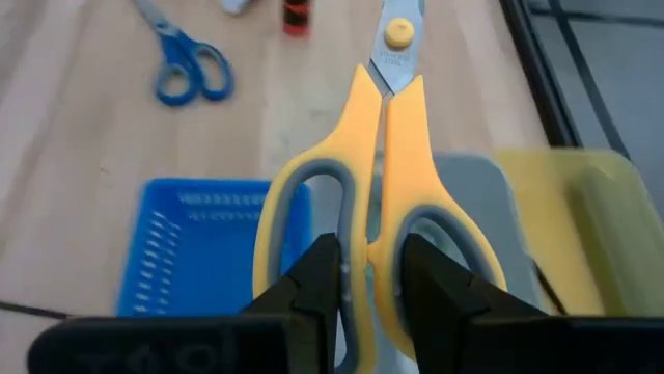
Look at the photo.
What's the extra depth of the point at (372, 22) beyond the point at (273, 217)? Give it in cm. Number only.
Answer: 30.6
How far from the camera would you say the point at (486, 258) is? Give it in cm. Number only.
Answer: 9.6
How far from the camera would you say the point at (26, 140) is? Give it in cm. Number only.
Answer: 29.0
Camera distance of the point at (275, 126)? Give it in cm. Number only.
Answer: 32.5
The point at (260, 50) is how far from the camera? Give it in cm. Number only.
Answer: 36.4
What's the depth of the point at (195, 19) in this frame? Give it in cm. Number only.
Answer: 37.2
